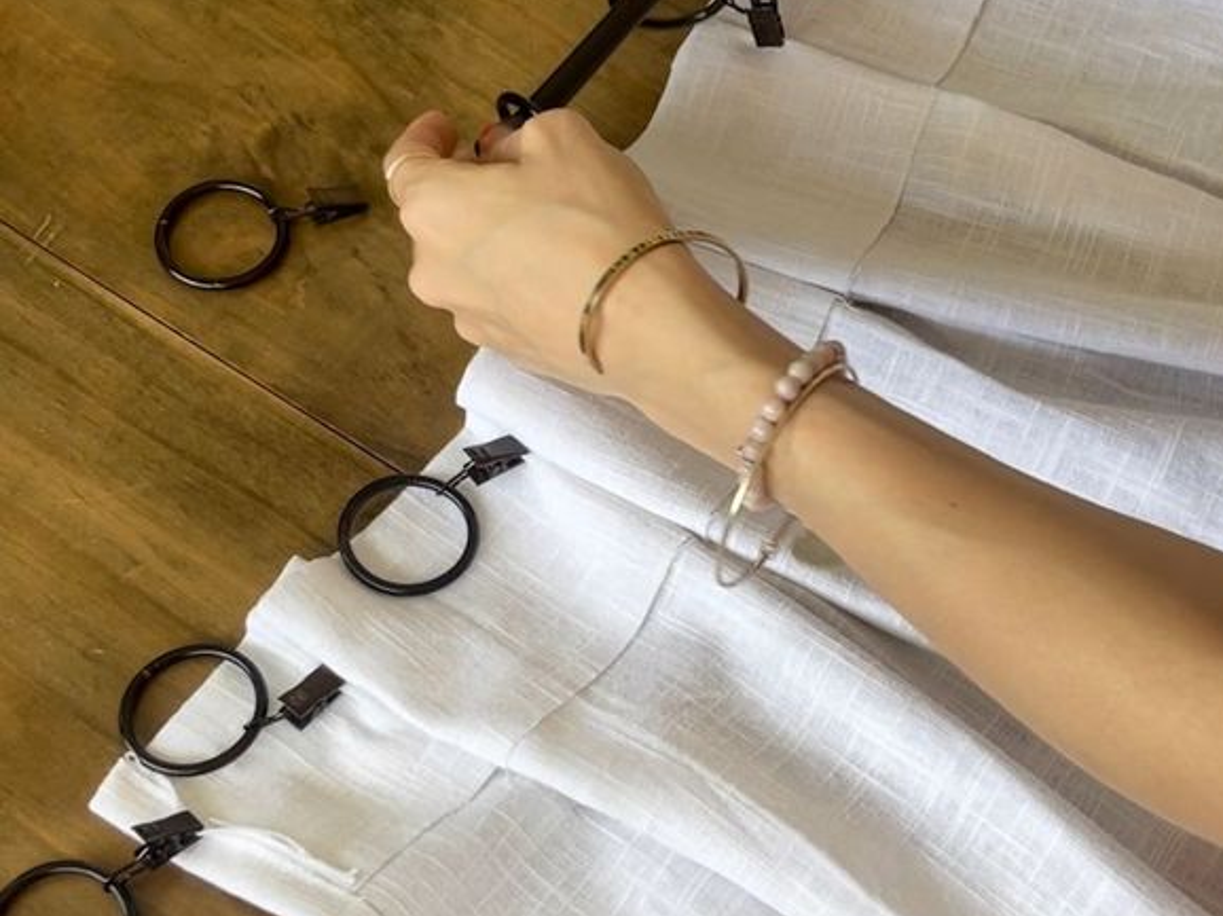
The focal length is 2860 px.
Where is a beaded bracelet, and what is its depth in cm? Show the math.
Location: (760, 451)
Endpoints: (720, 584), (826, 341)
Span in pixels = sqrt((826 - 720)^2 + (584 - 341)^2) = 265 px
Real span ≈ 8.4 cm
Depth = focal length * real span / span in pixels = 2860 * 8.4 / 265 = 90.7 cm
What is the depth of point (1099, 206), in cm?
107.2
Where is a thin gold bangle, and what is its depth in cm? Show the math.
Location: (631, 261)
Endpoints: (580, 318), (726, 240)
Span in pixels = sqrt((726 - 580)^2 + (318 - 240)^2) = 166 px
Real span ≈ 5.3 cm
Depth = focal length * real span / span in pixels = 2860 * 5.3 / 166 = 91.3 cm
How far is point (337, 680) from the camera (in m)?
0.977
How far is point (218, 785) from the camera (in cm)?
96.4
